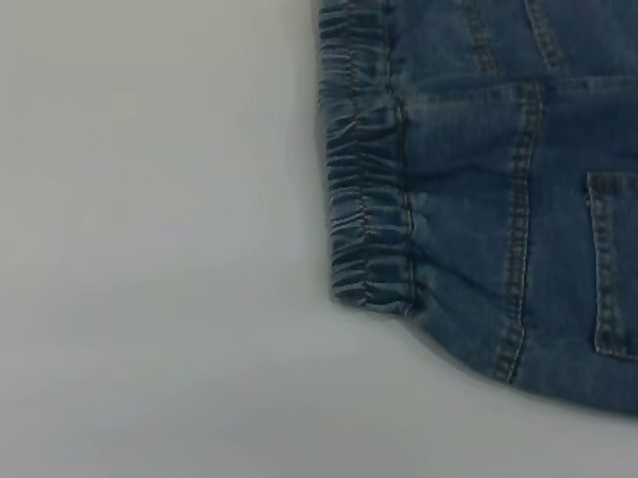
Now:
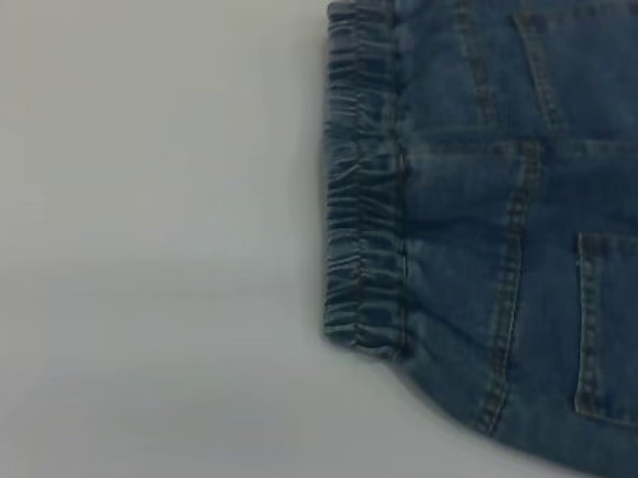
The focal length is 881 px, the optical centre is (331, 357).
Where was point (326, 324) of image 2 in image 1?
[335, 284]
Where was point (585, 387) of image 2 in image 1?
[604, 326]
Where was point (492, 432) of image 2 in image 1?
[512, 379]
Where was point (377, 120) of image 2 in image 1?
[372, 76]
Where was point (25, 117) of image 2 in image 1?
[21, 105]
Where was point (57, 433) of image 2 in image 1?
[72, 411]
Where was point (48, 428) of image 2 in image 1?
[63, 406]
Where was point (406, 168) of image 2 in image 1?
[404, 120]
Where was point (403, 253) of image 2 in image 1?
[407, 207]
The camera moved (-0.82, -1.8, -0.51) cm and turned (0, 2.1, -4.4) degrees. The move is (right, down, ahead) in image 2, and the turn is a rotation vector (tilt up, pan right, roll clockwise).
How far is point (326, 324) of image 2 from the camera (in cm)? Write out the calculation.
Same point in image 1: (335, 284)
Lens distortion: small
Corrected for the turn = (335, 284) rotated by (0, -2.1, 4.4) degrees = (308, 283)
Parallax in y = 283 - 324 = -41 px
Pixels from centre = 283 - 357 = -74 px
Depth = (focal length · move down - pixels from centre · move ahead) / parallax = (881 · (-1.8) - (-74) · (-0.51)) / (-41) = (-1585.8 - 37.74) / (-41) = -1623.54 / (-41) = 39.6 cm
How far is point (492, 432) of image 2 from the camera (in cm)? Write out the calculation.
Same point in image 1: (512, 379)
Lens distortion: small
Corrected for the turn = (512, 379) rotated by (0, -2.1, 4.4) degrees = (476, 391)
Parallax in y = 391 - 432 = -41 px
Pixels from centre = 391 - 357 = 34 px
Depth = (focal length · move down - pixels from centre · move ahead) / parallax = (881 · (-1.8) - 34 · (-0.51)) / (-41) = (-1585.8 - (-17.34)) / (-41) = -1568.46 / (-41) = 38.3 cm
